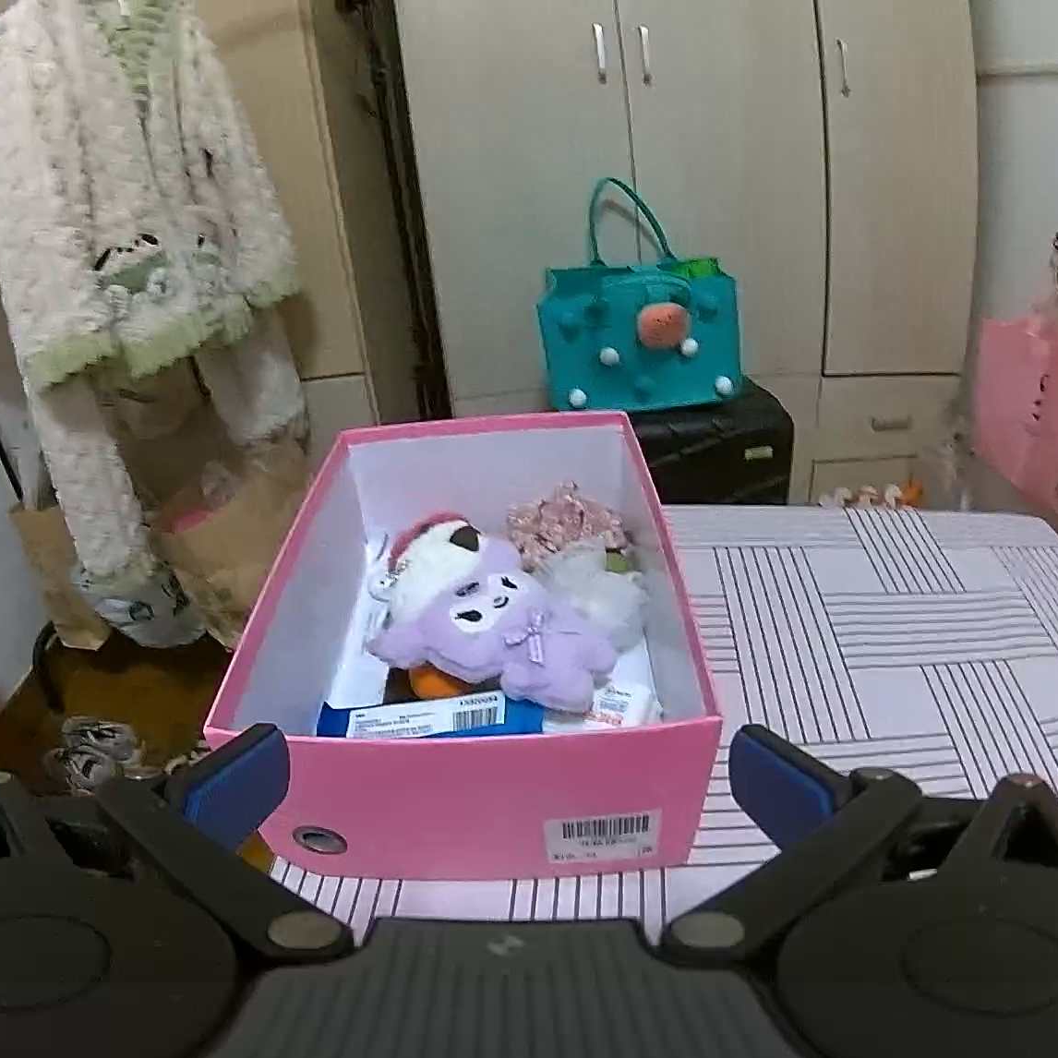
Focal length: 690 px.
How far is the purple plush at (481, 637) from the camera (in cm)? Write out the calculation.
Actual size ≈ 8.7 cm
Endpoints: (436, 594), (557, 709)
Apparent size = sqrt((557 - 436)^2 + (709 - 594)^2) = 167 px
Distance from the camera = focal length * actual size / apparent size = 690 * 8.7 / 167 = 35.9 cm
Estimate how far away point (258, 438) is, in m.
1.202
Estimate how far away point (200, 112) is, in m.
0.808
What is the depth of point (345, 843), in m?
0.282
